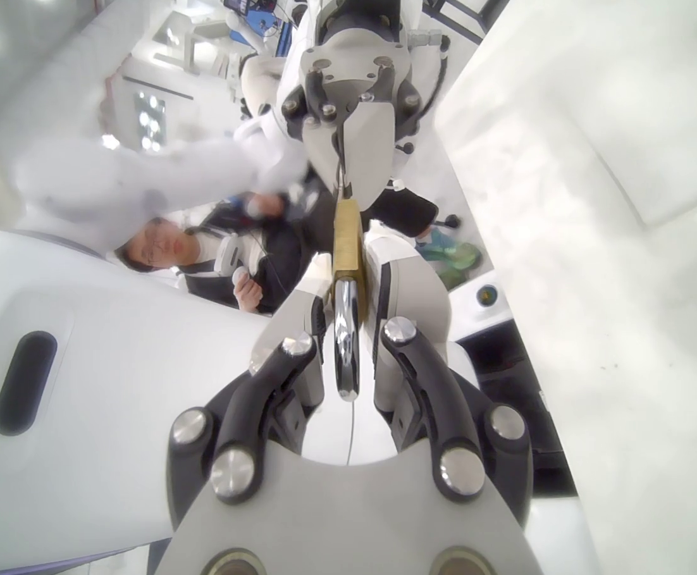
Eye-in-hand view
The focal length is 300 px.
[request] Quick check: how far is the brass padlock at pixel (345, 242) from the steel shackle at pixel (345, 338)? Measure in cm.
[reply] Approximately 3.4 centimetres
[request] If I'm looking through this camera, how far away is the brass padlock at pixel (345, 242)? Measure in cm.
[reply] Approximately 10.5 centimetres
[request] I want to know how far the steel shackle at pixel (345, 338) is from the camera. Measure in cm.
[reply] Approximately 8.9 centimetres
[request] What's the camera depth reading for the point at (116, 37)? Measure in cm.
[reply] Approximately 354.9 centimetres
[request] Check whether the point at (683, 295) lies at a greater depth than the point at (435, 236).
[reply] No
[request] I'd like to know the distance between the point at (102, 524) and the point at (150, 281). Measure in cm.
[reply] Approximately 19.5 centimetres
